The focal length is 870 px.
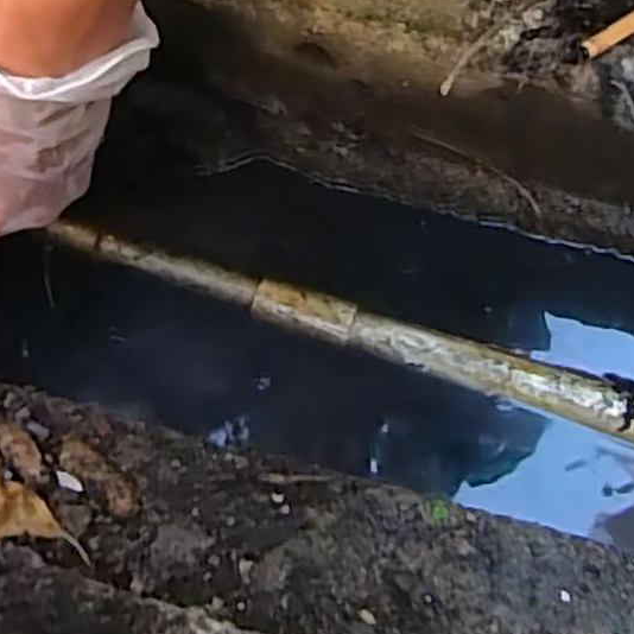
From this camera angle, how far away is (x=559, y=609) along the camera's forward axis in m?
0.284

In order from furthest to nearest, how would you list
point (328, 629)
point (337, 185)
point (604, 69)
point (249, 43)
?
point (337, 185)
point (249, 43)
point (604, 69)
point (328, 629)

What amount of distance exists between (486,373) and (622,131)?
0.464 ft

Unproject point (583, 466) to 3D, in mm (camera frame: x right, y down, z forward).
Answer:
(129, 71, 424)

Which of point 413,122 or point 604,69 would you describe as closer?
point 604,69

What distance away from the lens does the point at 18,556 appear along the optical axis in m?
0.275

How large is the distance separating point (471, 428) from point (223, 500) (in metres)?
0.167

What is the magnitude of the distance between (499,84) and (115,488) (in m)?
0.214

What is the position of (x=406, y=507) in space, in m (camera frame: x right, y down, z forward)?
(0.030, 0.063, 0.296)

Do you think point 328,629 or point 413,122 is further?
point 413,122

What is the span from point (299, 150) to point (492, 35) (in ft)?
0.480

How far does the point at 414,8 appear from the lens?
33.8cm

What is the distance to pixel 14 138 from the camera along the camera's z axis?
0.320 meters

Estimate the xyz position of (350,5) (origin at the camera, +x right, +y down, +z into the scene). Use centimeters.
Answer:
(1.4, -12.7, 34.6)

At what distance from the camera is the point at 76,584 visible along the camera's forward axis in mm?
272

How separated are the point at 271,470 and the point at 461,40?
7.15 inches

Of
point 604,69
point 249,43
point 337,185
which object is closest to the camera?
point 604,69

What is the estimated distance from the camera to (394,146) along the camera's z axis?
1.455 feet

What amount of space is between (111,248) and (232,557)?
8.87 inches

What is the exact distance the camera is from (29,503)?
0.953 ft

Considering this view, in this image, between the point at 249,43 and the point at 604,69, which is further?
the point at 249,43

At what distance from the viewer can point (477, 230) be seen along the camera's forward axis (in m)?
0.462

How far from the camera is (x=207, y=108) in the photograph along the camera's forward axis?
0.467 m
